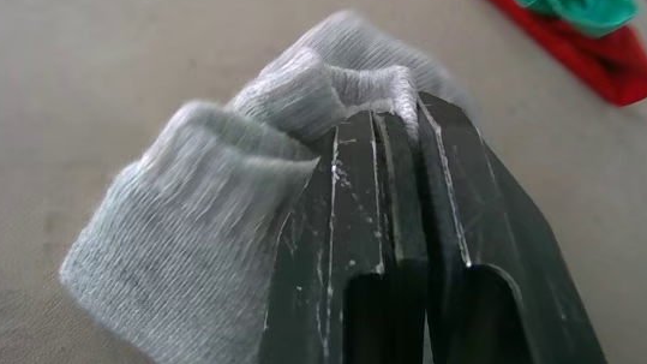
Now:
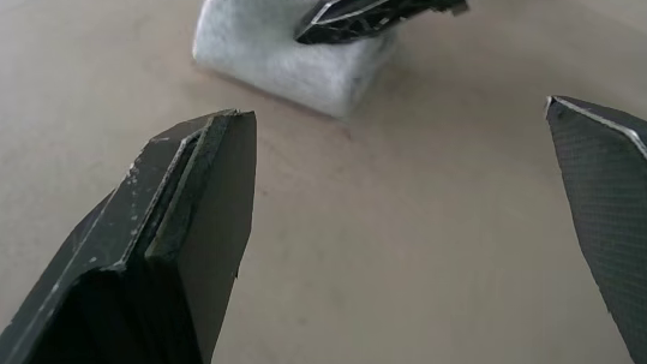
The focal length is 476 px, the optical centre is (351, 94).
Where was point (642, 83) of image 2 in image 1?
out of view
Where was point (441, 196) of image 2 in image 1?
out of view
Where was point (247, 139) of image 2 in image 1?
on the gripper
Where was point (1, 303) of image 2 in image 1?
out of view
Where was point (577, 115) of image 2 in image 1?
on the gripper
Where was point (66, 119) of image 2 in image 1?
out of view
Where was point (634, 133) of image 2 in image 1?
on the gripper
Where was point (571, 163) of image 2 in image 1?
on the gripper
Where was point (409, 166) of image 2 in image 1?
out of view
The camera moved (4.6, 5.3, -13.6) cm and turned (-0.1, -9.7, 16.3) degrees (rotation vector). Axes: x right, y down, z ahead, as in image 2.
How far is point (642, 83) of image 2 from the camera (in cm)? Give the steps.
Same point in image 1: out of view, so can't triangulate
Estimated depth ≈ 32.4 cm
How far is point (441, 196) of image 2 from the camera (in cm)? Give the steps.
Same point in image 1: out of view, so can't triangulate
Estimated depth ≈ 21.6 cm
